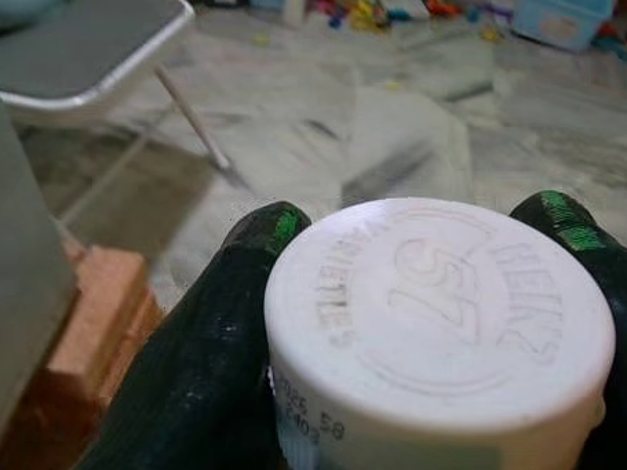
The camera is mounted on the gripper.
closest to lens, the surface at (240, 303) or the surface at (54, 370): the surface at (240, 303)
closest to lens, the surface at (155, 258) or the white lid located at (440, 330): the white lid located at (440, 330)
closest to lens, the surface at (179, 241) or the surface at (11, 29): the surface at (11, 29)
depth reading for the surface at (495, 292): 0.061m
